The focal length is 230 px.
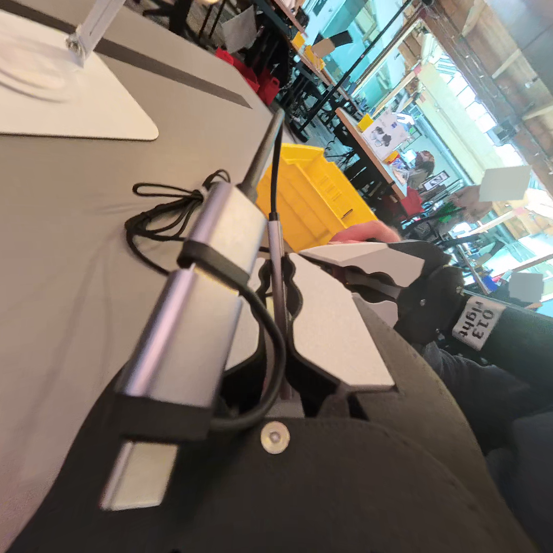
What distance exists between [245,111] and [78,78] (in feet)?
1.323

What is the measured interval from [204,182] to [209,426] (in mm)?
346

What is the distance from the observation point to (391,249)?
0.549ft

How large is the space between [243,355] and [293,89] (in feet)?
15.222

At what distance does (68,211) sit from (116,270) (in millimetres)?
65

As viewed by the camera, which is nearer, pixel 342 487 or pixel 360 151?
pixel 342 487

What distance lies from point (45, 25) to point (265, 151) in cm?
42.7

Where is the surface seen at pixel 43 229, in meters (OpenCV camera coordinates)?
(-0.183, -0.037, 0.182)

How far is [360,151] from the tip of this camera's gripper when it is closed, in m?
1.823

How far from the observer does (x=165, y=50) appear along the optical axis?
0.472 meters

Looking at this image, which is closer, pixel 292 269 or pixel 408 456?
pixel 408 456

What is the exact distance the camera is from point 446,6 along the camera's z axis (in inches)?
171.20

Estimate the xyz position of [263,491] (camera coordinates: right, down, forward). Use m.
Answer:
(-0.002, 0.039, 0.042)

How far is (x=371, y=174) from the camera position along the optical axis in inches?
64.69

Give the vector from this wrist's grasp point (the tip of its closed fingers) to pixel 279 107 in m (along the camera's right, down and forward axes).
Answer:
(0.048, -2.689, 3.565)

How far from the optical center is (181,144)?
1.157 feet

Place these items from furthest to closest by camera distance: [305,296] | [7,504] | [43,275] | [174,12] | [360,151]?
[174,12], [360,151], [43,275], [7,504], [305,296]

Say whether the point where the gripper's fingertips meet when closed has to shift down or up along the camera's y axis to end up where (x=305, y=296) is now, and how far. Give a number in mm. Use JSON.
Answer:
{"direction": "down", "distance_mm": 18}

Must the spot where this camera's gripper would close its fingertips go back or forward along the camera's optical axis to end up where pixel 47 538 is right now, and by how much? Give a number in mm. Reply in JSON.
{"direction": "back", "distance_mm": 103}

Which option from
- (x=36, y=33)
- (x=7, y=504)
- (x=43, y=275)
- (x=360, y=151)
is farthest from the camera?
(x=360, y=151)

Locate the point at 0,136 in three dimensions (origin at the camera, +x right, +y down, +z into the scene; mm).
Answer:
(-231, -117, 194)

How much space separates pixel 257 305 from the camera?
63mm

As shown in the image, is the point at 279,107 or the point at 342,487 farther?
the point at 279,107

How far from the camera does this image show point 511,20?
8.678 ft

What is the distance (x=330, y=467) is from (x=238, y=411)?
55mm

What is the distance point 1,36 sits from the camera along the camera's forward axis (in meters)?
0.229

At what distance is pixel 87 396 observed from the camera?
153 mm
